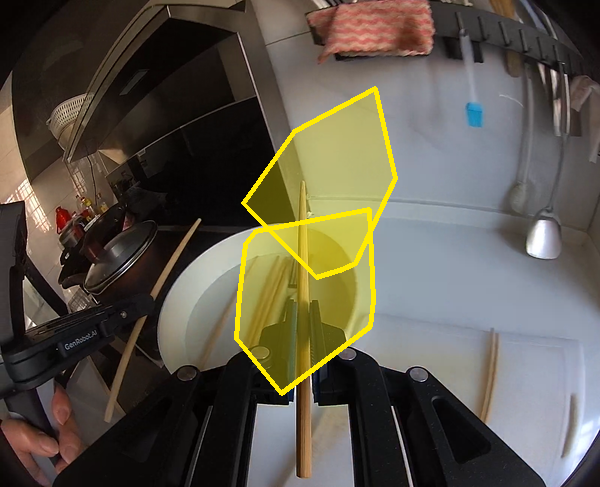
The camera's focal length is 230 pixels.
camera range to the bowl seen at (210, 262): 15.4 inches
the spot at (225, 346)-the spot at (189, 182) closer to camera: The spot at (225, 346)
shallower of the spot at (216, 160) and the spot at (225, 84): The spot at (225, 84)
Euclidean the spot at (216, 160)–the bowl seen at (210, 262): 8.9 inches
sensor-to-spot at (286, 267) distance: 15.0 inches
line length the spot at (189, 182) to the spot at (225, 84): 11.3 inches
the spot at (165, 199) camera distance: 24.6 inches
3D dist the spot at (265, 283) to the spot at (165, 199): 19.8 inches
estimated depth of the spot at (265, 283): 14.5 inches
